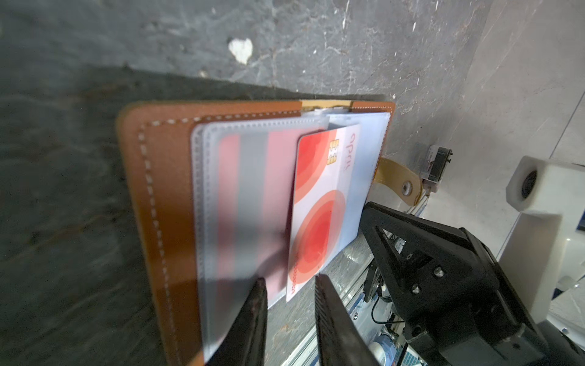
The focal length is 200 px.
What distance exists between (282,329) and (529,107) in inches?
24.45

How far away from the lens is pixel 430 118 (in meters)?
0.291

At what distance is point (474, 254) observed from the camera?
13.9cm

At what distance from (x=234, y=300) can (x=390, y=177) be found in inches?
5.35

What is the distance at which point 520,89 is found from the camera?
43.0cm

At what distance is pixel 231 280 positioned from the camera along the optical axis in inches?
3.02

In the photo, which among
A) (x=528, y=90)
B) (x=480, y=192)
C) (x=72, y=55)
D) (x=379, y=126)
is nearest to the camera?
(x=72, y=55)

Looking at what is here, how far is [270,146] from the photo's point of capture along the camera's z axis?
0.231 ft

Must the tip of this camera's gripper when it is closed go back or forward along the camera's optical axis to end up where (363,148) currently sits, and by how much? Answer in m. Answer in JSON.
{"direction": "forward", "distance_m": 0.033}

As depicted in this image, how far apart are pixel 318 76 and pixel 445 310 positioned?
0.167 m

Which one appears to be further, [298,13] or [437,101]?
[437,101]

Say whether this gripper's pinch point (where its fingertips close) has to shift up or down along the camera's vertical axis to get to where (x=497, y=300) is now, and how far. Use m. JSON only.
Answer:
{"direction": "down", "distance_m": 0.022}

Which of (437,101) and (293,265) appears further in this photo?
(437,101)

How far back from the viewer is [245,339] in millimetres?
63

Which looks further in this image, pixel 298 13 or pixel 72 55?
pixel 298 13

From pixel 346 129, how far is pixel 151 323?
4.22 inches

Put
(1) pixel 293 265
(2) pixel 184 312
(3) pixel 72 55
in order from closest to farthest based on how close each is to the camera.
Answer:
(3) pixel 72 55 < (2) pixel 184 312 < (1) pixel 293 265

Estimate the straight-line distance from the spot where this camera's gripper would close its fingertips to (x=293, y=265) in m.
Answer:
0.014

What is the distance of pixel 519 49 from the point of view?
42.0 centimetres

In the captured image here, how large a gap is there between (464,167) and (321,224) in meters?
0.583

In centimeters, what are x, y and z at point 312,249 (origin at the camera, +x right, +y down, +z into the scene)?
(1.2, 4.1, 11.7)

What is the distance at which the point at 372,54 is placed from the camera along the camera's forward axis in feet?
0.399

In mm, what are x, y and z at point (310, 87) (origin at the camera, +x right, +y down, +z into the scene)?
(8, -35, 91)

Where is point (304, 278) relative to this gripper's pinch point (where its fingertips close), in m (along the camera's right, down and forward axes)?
(0.008, 0.007, 0.028)

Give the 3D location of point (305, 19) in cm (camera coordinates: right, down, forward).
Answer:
(0.5, -5.4, 7.8)

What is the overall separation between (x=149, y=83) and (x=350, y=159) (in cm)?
9.7

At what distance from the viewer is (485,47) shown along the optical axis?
45.0cm
